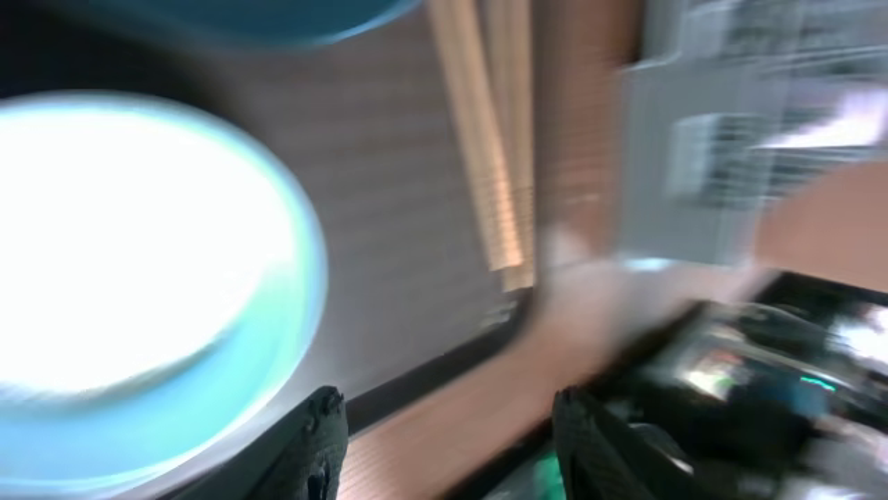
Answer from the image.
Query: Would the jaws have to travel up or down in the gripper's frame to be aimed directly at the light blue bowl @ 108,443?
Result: down
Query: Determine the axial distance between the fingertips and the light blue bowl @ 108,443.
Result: 38 millimetres
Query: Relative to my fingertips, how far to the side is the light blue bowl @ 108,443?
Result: 116 millimetres to the left
